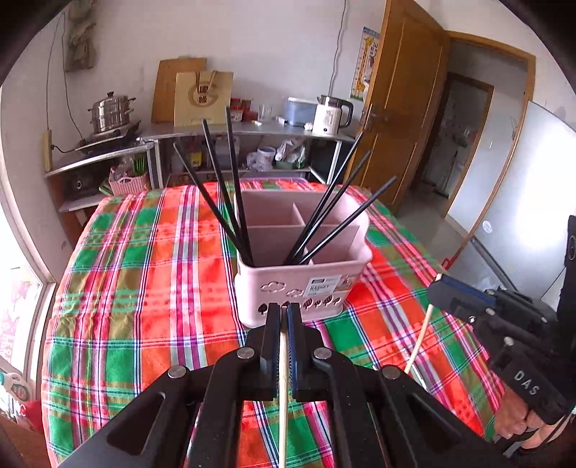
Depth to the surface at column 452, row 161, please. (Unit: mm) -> It's roughly 2819 mm from the lens.
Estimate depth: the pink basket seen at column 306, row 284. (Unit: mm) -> Looks like 236 mm.
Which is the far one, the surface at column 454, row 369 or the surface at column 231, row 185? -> The surface at column 231, row 185 lies farther out.
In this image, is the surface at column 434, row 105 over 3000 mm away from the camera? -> No
